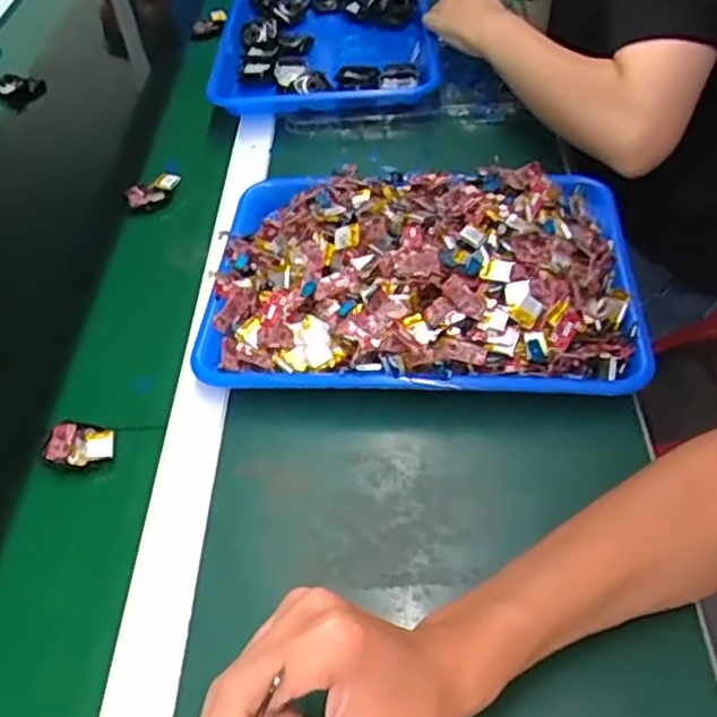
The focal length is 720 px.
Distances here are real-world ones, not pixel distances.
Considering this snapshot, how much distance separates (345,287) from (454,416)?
13.3cm

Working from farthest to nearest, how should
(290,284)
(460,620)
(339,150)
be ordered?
(339,150) → (290,284) → (460,620)

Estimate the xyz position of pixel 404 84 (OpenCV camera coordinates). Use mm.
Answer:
(48, -289, 760)

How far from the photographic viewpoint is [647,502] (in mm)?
401

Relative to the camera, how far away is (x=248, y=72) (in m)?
0.81

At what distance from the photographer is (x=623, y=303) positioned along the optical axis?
523 mm

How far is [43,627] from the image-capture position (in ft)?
1.47

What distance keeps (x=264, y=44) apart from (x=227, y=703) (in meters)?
0.76

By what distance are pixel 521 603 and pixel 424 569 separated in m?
0.09

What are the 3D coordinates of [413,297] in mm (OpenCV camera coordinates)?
(39, -43, 513)

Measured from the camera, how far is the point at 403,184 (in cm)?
63.3

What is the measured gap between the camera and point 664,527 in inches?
15.21

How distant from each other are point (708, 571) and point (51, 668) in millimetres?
385

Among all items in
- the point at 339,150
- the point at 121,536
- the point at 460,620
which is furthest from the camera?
the point at 339,150

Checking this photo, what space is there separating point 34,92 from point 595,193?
0.70 metres

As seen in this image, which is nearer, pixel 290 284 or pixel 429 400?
pixel 429 400

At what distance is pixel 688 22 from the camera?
0.56 m

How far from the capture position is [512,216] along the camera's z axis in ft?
1.91

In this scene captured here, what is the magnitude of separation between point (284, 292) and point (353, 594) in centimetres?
23.0

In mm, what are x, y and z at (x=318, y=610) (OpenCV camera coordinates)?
(-18, 112, 320)

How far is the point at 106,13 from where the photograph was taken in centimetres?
177.3

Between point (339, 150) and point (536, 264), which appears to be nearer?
point (536, 264)

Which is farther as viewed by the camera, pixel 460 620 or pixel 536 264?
pixel 536 264
